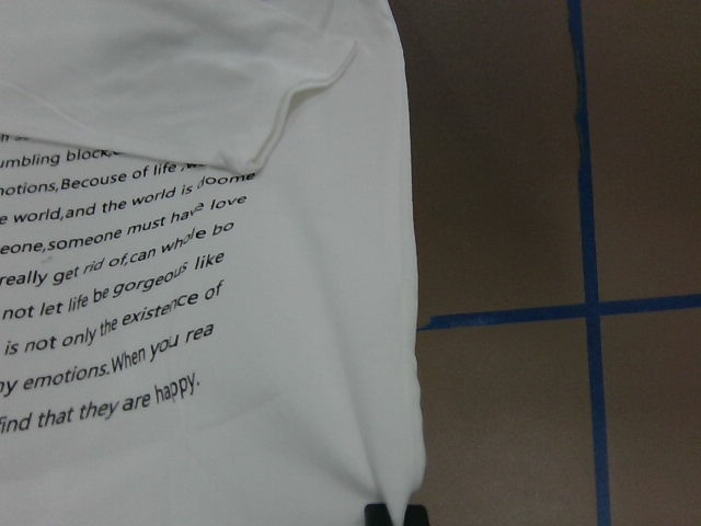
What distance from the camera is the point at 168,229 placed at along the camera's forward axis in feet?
0.964

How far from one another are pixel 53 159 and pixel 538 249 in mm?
329

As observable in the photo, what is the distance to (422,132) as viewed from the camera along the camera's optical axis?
14.43 inches

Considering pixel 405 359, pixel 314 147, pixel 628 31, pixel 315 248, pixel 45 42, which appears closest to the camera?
pixel 405 359

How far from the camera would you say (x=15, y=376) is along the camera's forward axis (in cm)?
27.5

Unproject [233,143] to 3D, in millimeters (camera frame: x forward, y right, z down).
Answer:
(300, -70, -70)

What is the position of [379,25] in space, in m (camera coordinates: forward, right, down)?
(0.312, 0.017, -0.145)

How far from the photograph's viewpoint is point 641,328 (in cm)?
36.5

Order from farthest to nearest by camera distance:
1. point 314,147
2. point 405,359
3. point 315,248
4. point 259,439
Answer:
point 314,147, point 315,248, point 259,439, point 405,359

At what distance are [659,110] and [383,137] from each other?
0.737 ft

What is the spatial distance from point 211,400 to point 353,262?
9.9 centimetres

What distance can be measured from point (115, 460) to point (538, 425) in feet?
0.916

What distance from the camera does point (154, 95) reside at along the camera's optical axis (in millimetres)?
317

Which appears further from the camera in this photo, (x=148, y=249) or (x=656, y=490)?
(x=656, y=490)

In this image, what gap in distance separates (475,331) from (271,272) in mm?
175

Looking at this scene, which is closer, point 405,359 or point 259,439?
point 405,359

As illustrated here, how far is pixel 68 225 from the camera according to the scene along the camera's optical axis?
298 millimetres

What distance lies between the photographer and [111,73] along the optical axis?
317 millimetres

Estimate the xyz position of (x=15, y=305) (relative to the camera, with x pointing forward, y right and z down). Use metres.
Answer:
(0.286, -0.190, 0.025)

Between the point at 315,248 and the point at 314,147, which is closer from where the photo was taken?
the point at 315,248

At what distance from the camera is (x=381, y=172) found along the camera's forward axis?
0.272 m

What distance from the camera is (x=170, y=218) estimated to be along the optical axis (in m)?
0.296

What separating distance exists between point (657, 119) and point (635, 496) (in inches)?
10.82
